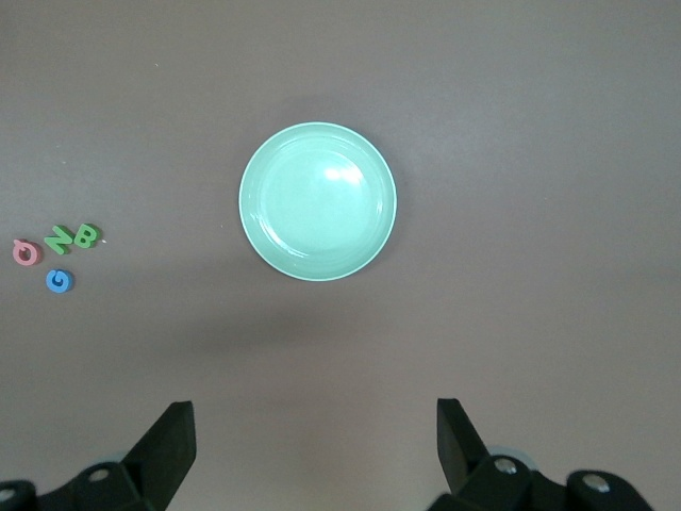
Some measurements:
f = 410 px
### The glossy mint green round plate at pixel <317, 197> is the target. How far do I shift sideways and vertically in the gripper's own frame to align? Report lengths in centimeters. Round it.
2 cm to the left and 9 cm up

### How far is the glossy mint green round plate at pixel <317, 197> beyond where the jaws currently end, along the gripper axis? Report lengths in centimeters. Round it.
38 cm

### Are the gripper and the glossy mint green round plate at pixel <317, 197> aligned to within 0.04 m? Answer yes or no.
no

